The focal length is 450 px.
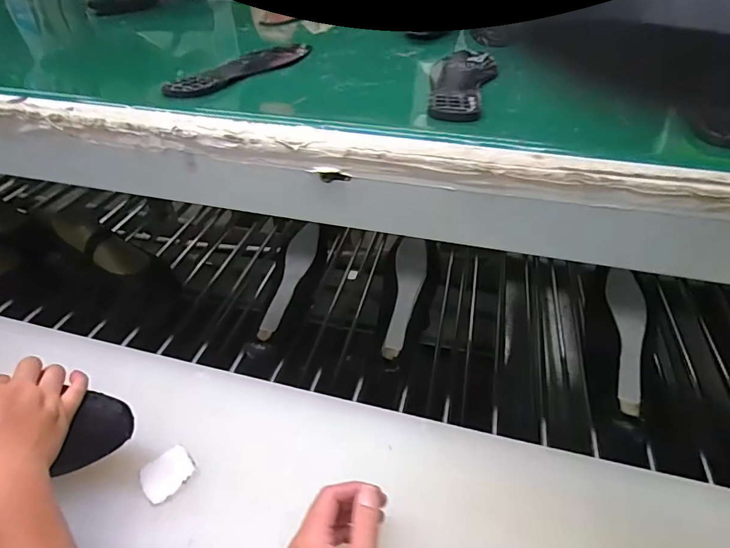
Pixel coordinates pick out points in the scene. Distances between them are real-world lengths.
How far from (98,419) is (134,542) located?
12.2 centimetres

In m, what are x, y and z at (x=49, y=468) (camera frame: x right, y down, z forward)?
(-0.279, 0.171, 0.390)

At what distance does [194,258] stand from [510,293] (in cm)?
84.0

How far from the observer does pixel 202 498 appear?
0.472 meters

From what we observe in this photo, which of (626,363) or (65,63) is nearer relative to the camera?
(626,363)

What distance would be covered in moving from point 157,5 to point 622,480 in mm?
1180

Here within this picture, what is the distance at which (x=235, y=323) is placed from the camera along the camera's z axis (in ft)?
3.365

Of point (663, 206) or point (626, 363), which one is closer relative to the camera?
point (663, 206)

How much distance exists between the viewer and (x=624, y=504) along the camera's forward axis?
0.482m

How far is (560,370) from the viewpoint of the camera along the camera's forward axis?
925 millimetres

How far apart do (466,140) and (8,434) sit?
481 mm

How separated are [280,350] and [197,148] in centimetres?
35.2

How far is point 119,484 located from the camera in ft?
1.513

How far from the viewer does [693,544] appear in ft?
1.496

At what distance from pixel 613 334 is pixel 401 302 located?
308 millimetres

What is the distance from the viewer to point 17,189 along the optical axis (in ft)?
4.354

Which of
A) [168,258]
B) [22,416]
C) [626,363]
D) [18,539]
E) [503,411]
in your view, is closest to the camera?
[18,539]

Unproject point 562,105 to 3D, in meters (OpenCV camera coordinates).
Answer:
(0.213, -0.182, 0.493)

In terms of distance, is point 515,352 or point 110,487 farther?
point 515,352

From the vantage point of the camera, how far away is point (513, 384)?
3.027 feet

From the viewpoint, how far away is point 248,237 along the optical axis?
1.236 m

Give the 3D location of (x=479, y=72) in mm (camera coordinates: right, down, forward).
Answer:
(144, -253, 571)

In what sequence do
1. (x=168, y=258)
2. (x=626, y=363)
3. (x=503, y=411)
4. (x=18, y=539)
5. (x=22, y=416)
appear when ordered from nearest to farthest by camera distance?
(x=18, y=539)
(x=22, y=416)
(x=626, y=363)
(x=503, y=411)
(x=168, y=258)
